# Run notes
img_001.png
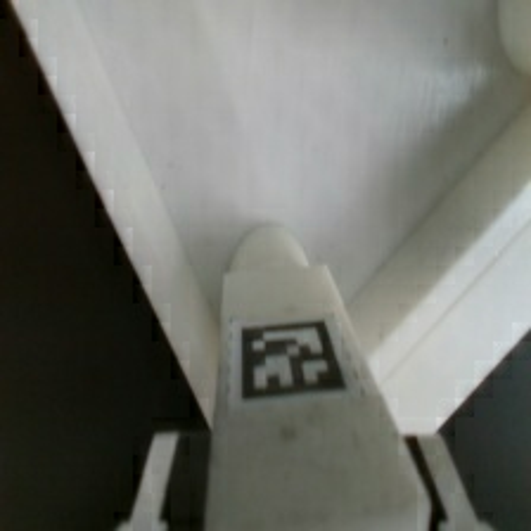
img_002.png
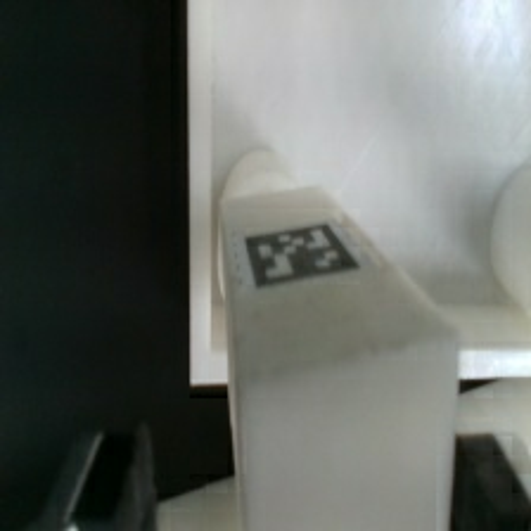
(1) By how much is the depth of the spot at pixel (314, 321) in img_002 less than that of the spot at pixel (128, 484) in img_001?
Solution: 8.7 centimetres
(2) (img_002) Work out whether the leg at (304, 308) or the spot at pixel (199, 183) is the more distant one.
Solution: the spot at pixel (199, 183)
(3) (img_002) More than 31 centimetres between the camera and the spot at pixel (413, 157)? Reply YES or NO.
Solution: NO
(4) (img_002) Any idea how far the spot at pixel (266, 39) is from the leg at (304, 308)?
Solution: ~9.0 centimetres
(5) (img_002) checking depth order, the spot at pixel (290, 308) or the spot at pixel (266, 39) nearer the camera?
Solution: the spot at pixel (290, 308)
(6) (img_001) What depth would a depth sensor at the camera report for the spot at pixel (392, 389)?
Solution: ~12.2 centimetres
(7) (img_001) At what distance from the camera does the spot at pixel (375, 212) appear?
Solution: ~13.9 centimetres
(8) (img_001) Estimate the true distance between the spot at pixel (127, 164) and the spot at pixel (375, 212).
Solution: ~8.6 centimetres
